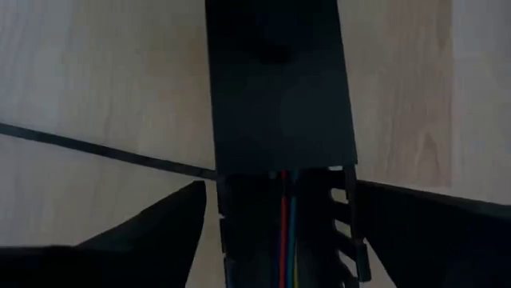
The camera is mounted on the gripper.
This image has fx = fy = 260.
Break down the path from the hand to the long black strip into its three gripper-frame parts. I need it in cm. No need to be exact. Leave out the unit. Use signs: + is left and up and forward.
[14, 2, 3]
